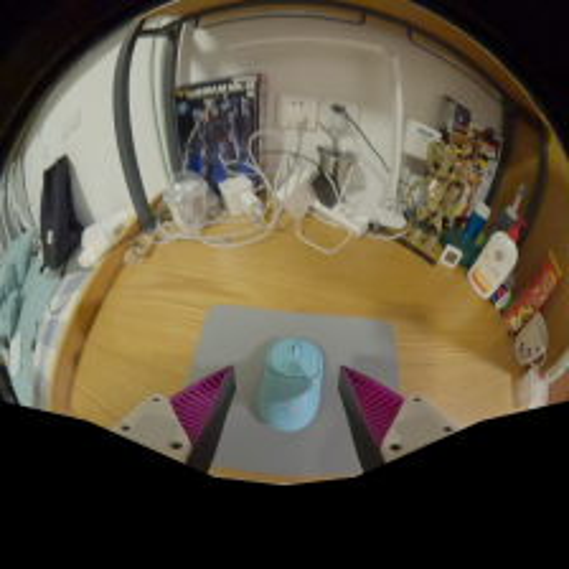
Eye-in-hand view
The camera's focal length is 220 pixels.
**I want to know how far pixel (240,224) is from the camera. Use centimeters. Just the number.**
46

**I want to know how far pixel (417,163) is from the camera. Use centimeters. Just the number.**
46

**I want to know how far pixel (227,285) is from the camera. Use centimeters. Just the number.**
36

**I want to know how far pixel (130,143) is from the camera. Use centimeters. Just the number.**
28

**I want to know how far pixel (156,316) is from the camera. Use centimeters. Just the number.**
31

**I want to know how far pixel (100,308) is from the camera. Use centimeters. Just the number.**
31

